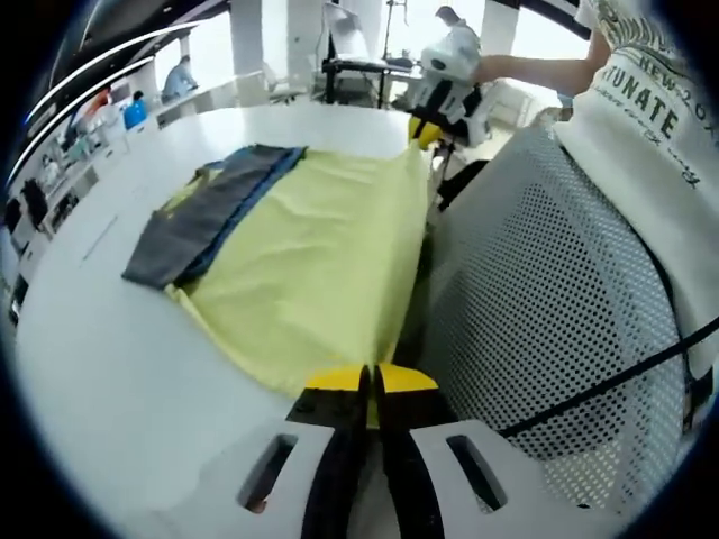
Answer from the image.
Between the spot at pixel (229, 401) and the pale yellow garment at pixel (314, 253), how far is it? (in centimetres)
Around 16.8cm.
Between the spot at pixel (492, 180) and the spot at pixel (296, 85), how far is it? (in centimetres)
Around 356.8cm.
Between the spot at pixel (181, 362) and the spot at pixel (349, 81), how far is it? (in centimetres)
Around 248.2cm.
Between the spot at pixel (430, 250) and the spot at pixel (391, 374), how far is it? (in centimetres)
Around 17.6cm.
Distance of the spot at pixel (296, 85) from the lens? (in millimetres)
Estimated at 2539mm.
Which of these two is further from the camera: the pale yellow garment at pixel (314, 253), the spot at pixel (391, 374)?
Looks like the pale yellow garment at pixel (314, 253).
